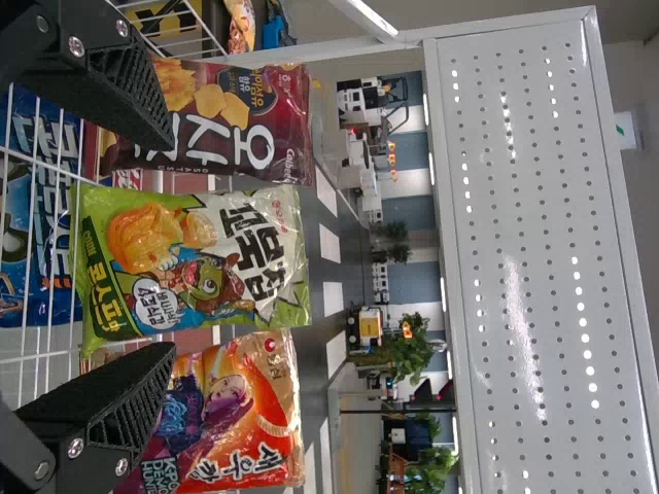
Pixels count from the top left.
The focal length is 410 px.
What is the distance between the green-and-white bag seen at x=197, y=262 and the surface at x=376, y=91, measured point to point? Roughly is fine. Write numbers in words.
=> Seven hundred sixty-four centimetres.
Is the surface at x=565, y=111 less than 60 centimetres away from where the picture was taken? (Y/N)
=> Y.
